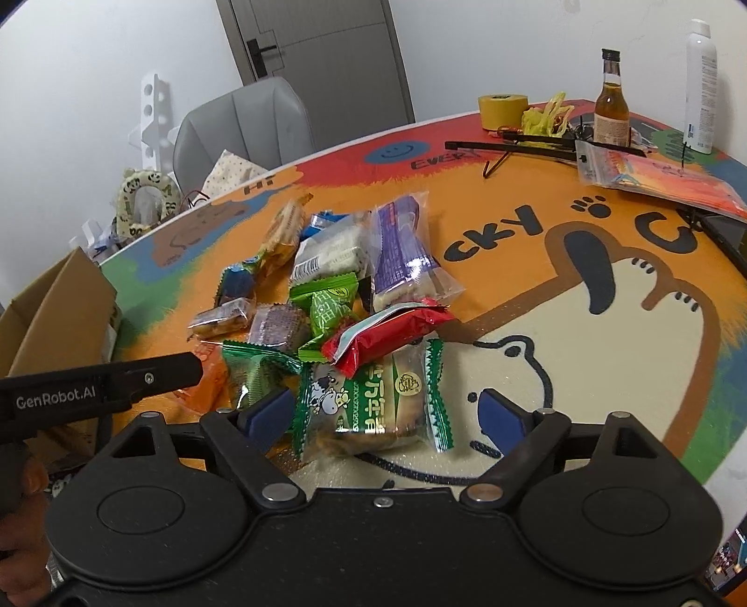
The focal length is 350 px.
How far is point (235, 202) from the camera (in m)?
0.487
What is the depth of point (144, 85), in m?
1.246
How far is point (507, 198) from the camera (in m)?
0.318
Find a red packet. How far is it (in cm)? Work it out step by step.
Pixel: (388, 334)
Opposite edges: (331, 363), (433, 305)
Apparent span = sqrt((433 - 331)^2 + (363 - 305)^2) = 117 px
True span ≈ 6.3 cm
Distance = focal length * true span / apparent span = 350 * 6.3 / 117 = 18.8 cm
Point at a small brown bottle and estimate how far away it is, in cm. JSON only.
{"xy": [610, 101], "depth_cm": 32.2}
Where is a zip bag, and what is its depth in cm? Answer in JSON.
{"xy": [654, 175], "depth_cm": 26.9}
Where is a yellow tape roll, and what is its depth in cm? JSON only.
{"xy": [503, 110], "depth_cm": 44.7}
